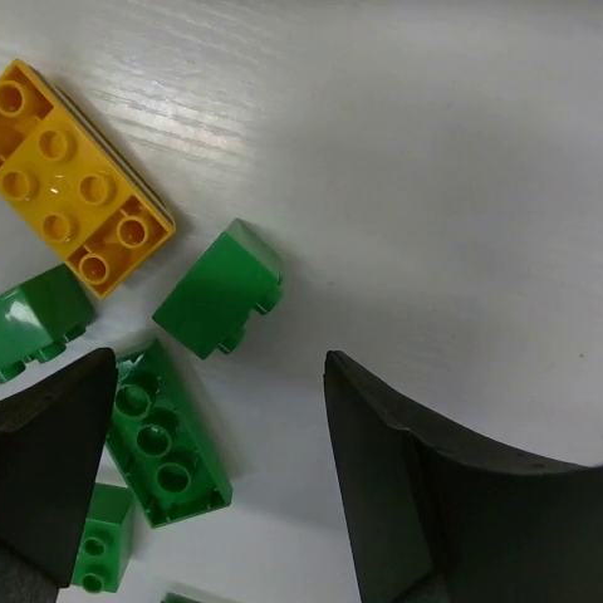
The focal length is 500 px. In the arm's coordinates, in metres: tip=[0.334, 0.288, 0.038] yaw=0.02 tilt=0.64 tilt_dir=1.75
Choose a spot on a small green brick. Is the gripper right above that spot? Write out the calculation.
Small green brick: at (216, 289)
Spot straight below the gripper: (227, 341)
Offset right in the image ≈ 0.002 m
Offset up in the image ≈ 0.025 m
Image right, in the arm's axes = (cos(yaw), sin(yaw)) = (cos(0.02), sin(0.02)) = (1.000, 0.020)
Image up, in the arm's axes = (-sin(yaw), cos(yaw)) = (-0.020, 1.000)
Move = offset right × image right + offset up × image up = 0.002 × (1.000, 0.020) + 0.025 × (-0.020, 1.000) = (0.002, 0.025) m
Goal = tip + move = (0.334, 0.288) + (0.002, 0.025) = (0.336, 0.313) m
Distance to move = √(0.002² + 0.025²) = 0.025 m
Lined up (within 0.02 m)? 0.025 ≥ 0.02, so no
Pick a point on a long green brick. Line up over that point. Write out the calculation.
Long green brick: at (165, 440)
Spot straight below the gripper: (227, 341)
Offset right in the image ≈ -0.021 m
Offset up in the image ≈ -0.035 m
Image right, in the arm's axes = (cos(yaw), sin(yaw)) = (cos(0.02), sin(0.02)) = (1.000, 0.020)
Image up, in the arm's axes = (-sin(yaw), cos(yaw)) = (-0.020, 1.000)
Move = offset right × image right + offset up × image up = -0.021 × (1.000, 0.020) + (-0.035) × (-0.020, 1.000) = (-0.020, -0.035) m
Goal = tip + move = (0.334, 0.288) + (-0.020, -0.035) = (0.314, 0.253) m
Distance to move = √((-0.020)² + (-0.035)²) = 0.040 m
Lined up before moving (within 0.02 m)? 0.040 ≥ 0.02, so no
